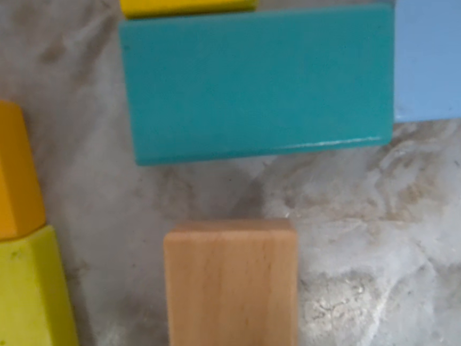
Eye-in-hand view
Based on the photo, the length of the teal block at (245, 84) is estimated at 5.9 centimetres.
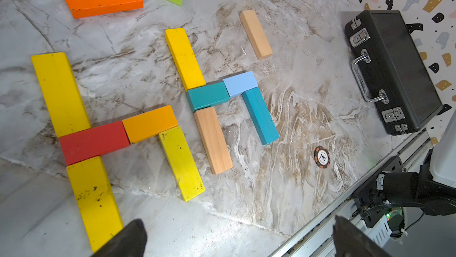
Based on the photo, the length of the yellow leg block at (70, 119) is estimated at 9.0 centimetres.
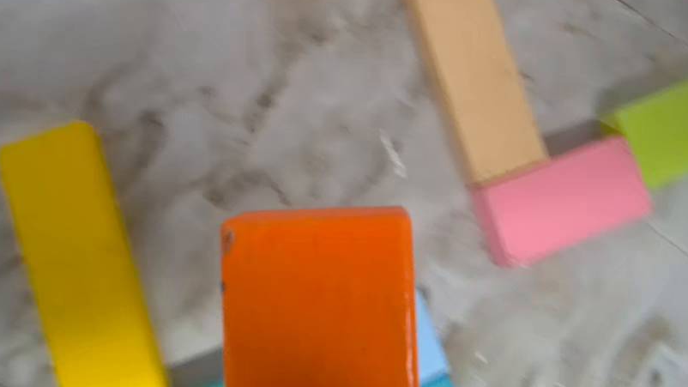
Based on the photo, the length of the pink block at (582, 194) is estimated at 6.3 centimetres.
